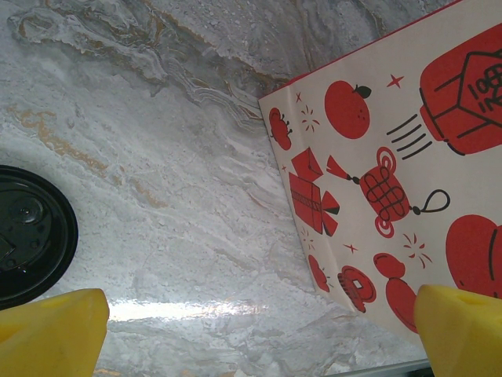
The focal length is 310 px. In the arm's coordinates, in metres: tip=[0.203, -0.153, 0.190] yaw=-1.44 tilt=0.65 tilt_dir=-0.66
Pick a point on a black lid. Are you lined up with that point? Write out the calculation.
Black lid: pixel (39, 232)
Where the gripper would land if lowered vertically: (155, 230)
Gap right in the picture ≈ -0.079 m
Gap up in the picture ≈ 0.004 m
Picture right, in the arm's axes = (cos(yaw), sin(yaw)) = (cos(-1.44), sin(-1.44)) = (0.130, -0.991)
Picture up, in the arm's axes = (-sin(yaw), cos(yaw)) = (0.991, 0.130)
Move = gap right × picture right + gap up × picture up = -0.079 × (0.130, -0.991) + 0.004 × (0.991, 0.130) = (-0.006, 0.079) m
Target = tip + move = (0.203, -0.153) + (-0.006, 0.079) = (0.197, -0.074) m
Distance to move = √((-0.006)² + 0.079²) = 0.079 m
Lined up (within 0.02 m)? 0.079 ≥ 0.02, so no
